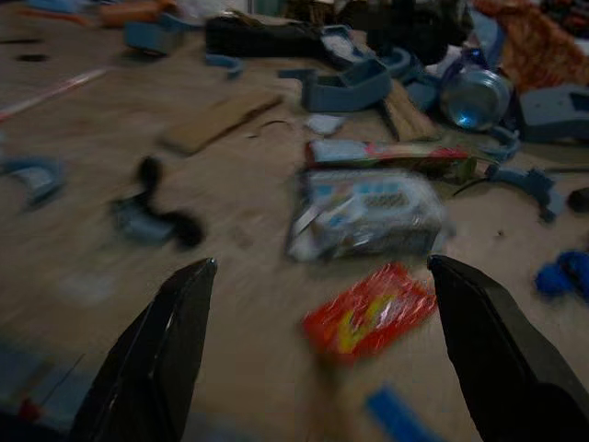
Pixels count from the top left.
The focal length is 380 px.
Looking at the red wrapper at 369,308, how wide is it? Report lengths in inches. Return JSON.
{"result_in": 1.5}
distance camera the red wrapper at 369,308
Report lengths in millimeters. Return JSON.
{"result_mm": 205}
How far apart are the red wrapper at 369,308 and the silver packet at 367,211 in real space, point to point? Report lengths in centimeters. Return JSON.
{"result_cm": 6.8}
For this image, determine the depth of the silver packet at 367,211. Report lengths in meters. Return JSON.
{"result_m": 0.246}
